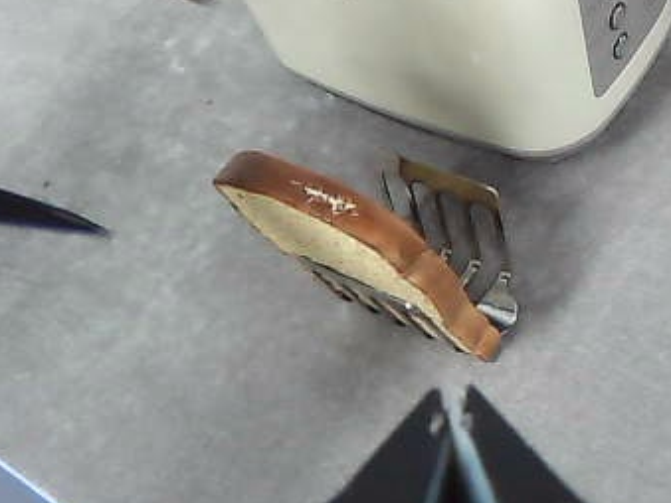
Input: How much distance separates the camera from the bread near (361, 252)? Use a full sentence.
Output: Relative to the camera, the bread near (361, 252) sits at a depth of 34.7cm.
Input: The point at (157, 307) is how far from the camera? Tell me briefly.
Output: From the lens, the point at (157, 307) is about 54.1cm away.
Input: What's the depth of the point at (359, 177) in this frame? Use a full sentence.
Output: From the look of it, the point at (359, 177) is 54.3cm from the camera.
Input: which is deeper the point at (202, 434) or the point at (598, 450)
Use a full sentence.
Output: Of the point at (202, 434) and the point at (598, 450), the one sitting further away is the point at (202, 434).
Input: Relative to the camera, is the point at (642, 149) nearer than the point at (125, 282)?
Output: Yes.
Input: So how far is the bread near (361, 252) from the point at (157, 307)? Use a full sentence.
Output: The bread near (361, 252) and the point at (157, 307) sit about 22.6cm from each other.
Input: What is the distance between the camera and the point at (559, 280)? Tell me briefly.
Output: The point at (559, 280) is at a depth of 45.8cm.
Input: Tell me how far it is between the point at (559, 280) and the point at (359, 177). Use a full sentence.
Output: The real-world distance between the point at (559, 280) and the point at (359, 177) is approximately 14.7cm.
